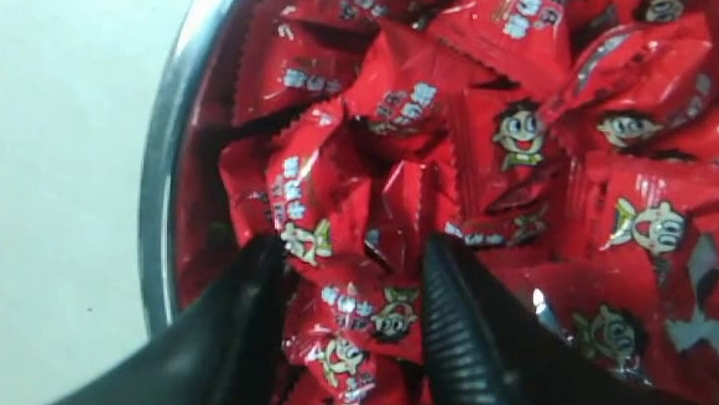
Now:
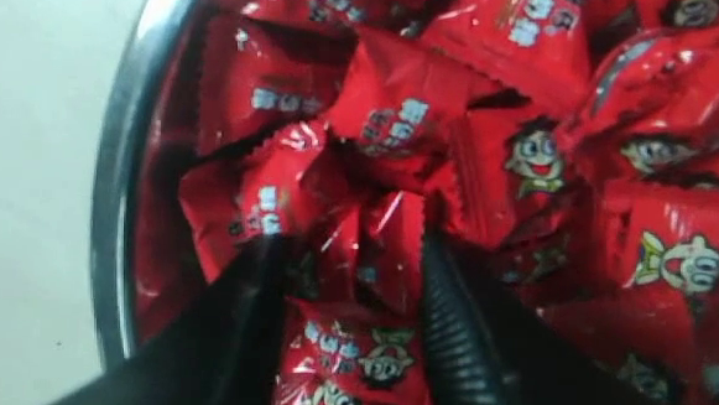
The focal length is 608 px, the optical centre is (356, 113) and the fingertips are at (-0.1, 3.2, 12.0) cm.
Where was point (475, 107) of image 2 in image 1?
[471, 88]
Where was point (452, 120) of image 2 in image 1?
[451, 99]
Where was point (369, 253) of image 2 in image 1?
[377, 218]
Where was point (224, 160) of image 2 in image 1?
[258, 138]
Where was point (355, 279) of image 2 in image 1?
[364, 241]
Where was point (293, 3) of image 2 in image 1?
[326, 4]
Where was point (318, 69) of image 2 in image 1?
[340, 55]
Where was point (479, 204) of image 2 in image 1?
[469, 175]
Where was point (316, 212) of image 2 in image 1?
[332, 179]
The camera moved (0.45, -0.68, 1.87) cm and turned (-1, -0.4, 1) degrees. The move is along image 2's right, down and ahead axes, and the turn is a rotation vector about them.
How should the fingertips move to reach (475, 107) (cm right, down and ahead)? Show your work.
Same point in image 1: (471, 88)
Lens distortion: small
Corrected for the turn = (471, 88) rotated by (1, 0.4, -1) degrees = (475, 75)
Disparity in y = 75 − 107 = -32 px
Pixels from centre = 75 − 113 = -38 px
Depth = (focal length × move down − pixels from centre × move ahead) / disparity = (608 × (-0.68) − (-38) × 1.87) / (-32) = (-413.44 − (-71.06)) / (-32) = -342.38 / (-32) = 10.7 cm
Right of the camera = (x − centre x) × depth / focal length = (475 − 356) × 10.7 / 608 = 2.1 cm
Down from the camera = (y − centre y) × depth / focal length = (107 − 113) × 10.7 / 608 = -0.1 cm
Offset = (right, down, depth) − fingertips = (2.1, -0.1, 10.7) − (-0.1, 3.2, 12.0) = (2.2, -3.3, -1.3) cm
Is that point where the fingertips would close? no
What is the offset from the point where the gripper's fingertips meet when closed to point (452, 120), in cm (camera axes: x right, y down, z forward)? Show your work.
Same point in image 1: (451, 99)
Lens distortion: small
Corrected for the turn = (451, 99) rotated by (1, 0.4, -1) degrees = (455, 87)
Disparity in y = 87 − 120 = -33 px
Pixels from centre = 87 − 113 = -26 px
Depth = (focal length × move down − pixels from centre × move ahead) / disparity = (608 × (-0.68) − (-26) × 1.87) / (-33) = (-413.44 − (-48.62)) / (-33) = -364.82 / (-33) = 11.1 cm
Right of the camera = (x − centre x) × depth / focal length = (452 − 356) × 11.1 / 608 = 1.8 cm
Down from the camera = (y − centre y) × depth / focal length = (120 − 113) × 11.1 / 608 = 0.1 cm
Offset = (right, down, depth) − fingertips = (1.8, 0.1, 11.1) − (-0.1, 3.2, 12.0) = (1.9, -3.1, -0.9) cm
Is that point where the fingertips would close? no
